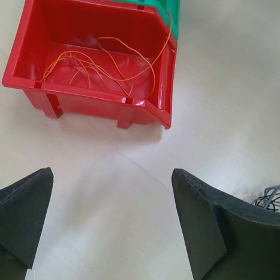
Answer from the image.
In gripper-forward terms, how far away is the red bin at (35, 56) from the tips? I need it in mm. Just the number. 165
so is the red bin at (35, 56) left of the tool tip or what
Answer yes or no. Yes.
